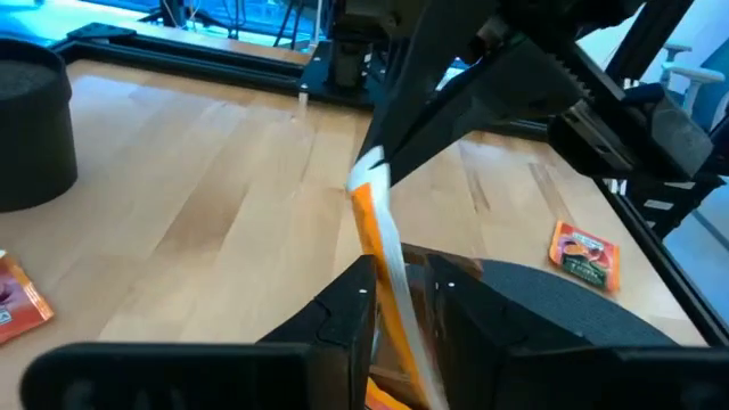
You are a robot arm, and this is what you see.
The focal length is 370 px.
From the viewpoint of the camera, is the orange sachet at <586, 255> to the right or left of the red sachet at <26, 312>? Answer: right
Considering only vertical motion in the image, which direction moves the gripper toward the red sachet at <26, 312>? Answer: down
